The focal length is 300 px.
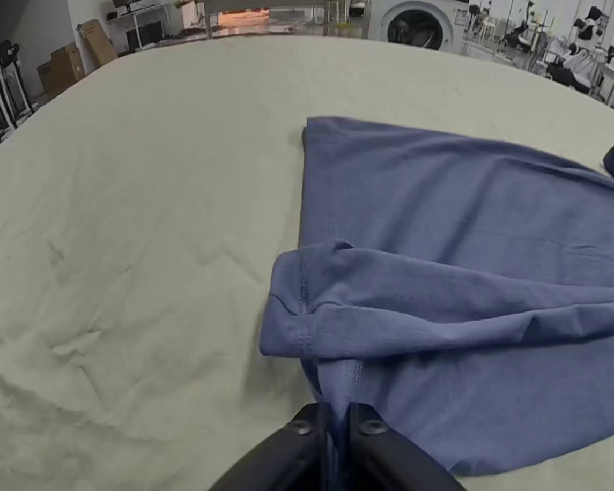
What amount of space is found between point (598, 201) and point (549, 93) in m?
0.595

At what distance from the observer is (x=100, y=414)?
0.129 m

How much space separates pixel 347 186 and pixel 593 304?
22.6cm

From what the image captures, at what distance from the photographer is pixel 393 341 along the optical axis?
0.149m

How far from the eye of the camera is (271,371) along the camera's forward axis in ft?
0.499

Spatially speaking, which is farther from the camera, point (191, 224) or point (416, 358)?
point (191, 224)

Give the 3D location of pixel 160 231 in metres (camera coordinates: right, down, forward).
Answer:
(-0.114, -0.012, 0.222)

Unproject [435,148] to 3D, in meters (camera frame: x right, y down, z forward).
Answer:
(0.128, -0.102, 0.283)

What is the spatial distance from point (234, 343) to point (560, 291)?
230 mm

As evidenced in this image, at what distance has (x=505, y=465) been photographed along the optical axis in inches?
4.21

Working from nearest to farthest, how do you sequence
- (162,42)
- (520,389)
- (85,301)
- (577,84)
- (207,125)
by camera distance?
(520,389) → (85,301) → (207,125) → (577,84) → (162,42)

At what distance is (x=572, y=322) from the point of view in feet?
0.500

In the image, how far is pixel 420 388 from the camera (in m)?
0.143

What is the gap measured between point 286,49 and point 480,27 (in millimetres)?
8702

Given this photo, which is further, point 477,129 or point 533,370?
point 477,129

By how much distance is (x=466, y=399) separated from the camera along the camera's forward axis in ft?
0.449

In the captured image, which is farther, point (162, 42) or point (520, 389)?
point (162, 42)

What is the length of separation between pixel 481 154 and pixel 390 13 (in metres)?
1.768

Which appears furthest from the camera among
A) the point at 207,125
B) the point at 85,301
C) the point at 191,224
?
the point at 207,125

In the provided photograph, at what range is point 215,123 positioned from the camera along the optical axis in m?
0.346

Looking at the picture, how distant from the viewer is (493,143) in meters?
0.291

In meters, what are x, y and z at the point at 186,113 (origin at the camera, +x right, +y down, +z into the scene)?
(-0.167, -0.183, 0.377)

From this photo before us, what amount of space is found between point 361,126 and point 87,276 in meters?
0.292
